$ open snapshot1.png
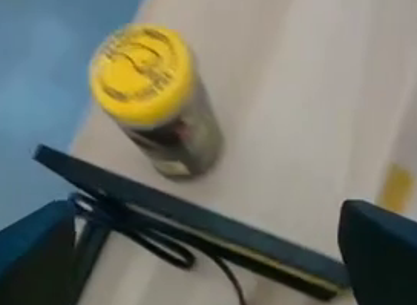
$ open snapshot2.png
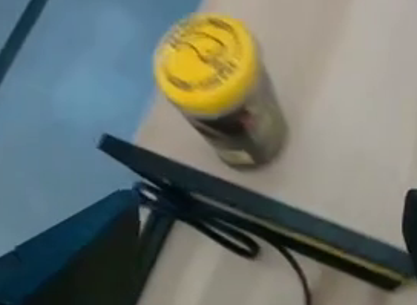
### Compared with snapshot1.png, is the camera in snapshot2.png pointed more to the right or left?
Left

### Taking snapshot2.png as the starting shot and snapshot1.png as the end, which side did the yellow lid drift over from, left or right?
Right

